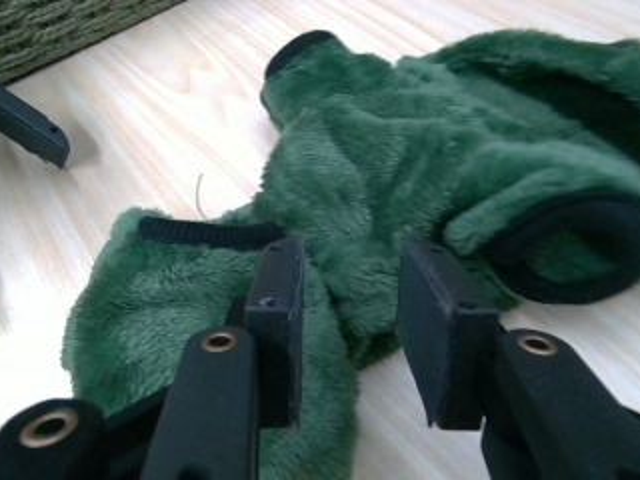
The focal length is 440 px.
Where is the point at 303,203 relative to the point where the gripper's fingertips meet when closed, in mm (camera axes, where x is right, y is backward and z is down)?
(-12, -28, -18)

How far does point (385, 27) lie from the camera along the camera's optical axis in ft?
0.869

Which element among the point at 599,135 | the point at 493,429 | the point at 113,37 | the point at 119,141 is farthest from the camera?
the point at 113,37

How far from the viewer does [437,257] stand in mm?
91

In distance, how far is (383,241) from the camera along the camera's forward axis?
14.0cm

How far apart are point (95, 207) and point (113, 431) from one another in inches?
6.96

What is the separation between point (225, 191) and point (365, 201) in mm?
88

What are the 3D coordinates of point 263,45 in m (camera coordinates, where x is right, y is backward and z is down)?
(-0.035, -0.267, -0.121)

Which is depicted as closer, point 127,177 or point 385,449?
point 385,449

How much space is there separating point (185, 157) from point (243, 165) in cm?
3.2

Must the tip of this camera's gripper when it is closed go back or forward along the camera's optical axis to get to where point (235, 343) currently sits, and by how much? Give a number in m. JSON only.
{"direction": "back", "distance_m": 0.045}

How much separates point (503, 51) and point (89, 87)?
0.235 metres

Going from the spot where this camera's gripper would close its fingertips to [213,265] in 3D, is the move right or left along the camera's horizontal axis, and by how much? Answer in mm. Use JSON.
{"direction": "left", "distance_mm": 36}

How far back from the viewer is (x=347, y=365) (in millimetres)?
131

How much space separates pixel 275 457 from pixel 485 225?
8.6 cm

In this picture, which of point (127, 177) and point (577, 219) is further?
point (127, 177)

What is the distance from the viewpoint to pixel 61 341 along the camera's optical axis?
0.567 feet

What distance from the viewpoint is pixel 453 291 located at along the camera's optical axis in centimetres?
7.8

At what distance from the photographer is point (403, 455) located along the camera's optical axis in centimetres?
14.0

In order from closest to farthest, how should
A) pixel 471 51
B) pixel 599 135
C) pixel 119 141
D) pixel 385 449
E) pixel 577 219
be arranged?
pixel 577 219 → pixel 385 449 → pixel 599 135 → pixel 471 51 → pixel 119 141

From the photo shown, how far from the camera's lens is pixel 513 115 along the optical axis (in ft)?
0.651

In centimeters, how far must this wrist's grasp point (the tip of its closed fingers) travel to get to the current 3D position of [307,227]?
3.1

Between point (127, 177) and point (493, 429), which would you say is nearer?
point (493, 429)

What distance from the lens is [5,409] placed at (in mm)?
160

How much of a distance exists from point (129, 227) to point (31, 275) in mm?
93

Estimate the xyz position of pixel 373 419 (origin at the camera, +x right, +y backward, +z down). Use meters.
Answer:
(0.018, -0.147, 0.060)

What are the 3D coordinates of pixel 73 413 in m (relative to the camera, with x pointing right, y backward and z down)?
(-0.032, -0.056, 0.023)
